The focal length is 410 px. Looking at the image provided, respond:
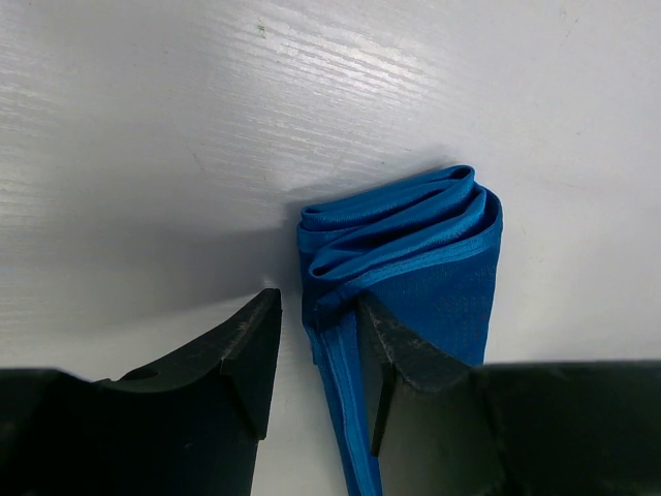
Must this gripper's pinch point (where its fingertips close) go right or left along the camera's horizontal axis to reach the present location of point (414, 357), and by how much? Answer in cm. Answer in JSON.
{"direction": "right", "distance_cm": 2.3}

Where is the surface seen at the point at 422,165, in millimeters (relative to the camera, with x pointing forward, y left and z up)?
(161, -36, 35)

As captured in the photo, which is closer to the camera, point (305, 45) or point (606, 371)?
point (606, 371)

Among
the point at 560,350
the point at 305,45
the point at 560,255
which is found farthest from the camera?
the point at 560,350

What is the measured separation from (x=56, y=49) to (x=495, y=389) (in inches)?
4.72

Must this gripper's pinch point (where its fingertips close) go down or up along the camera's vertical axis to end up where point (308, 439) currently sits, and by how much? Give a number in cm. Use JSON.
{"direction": "down", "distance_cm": 8.1}

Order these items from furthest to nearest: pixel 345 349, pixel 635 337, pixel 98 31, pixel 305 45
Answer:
pixel 635 337, pixel 345 349, pixel 305 45, pixel 98 31

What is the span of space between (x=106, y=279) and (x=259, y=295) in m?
0.049

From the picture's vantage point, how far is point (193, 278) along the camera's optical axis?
0.462 feet

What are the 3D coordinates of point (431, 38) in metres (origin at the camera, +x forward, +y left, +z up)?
(0.138, -0.034, 0.074)

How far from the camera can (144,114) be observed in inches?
4.39

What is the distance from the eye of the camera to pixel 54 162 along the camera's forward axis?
108 millimetres

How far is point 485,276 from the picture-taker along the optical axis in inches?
6.86

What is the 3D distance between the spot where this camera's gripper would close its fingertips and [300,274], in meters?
0.015

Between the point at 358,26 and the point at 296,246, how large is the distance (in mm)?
77

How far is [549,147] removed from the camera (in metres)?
0.187

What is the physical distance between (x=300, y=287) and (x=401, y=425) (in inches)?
4.09

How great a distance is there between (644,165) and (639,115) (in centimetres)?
3.7

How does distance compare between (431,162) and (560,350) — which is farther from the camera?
(560,350)

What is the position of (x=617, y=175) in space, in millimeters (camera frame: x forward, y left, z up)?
(219, -156, 43)

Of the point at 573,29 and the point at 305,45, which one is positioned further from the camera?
the point at 573,29

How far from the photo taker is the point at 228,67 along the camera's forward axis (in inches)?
4.55

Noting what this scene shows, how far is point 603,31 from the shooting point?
16.9 cm

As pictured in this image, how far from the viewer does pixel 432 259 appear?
0.520 ft

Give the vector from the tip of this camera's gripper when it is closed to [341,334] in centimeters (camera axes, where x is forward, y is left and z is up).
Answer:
(0.7, -0.9, -1.5)

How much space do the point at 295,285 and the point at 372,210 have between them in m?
0.043

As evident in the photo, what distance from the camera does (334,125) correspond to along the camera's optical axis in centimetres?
13.7
